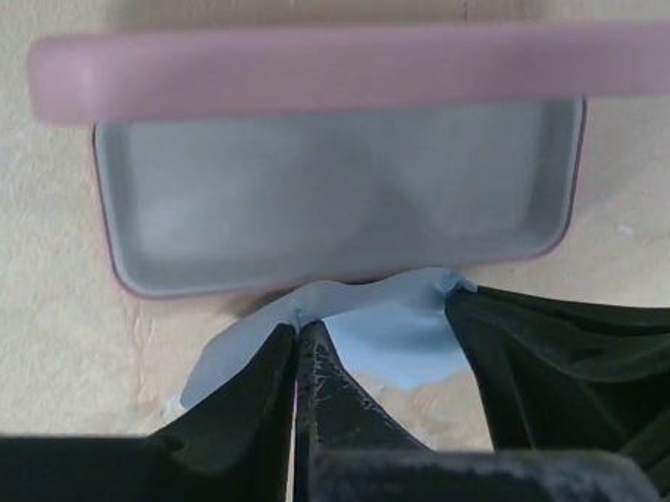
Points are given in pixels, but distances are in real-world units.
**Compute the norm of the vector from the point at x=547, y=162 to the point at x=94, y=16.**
16.4 cm

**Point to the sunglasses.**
Not visible

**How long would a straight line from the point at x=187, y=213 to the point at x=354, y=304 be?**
6.3 cm

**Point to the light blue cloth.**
x=384, y=329

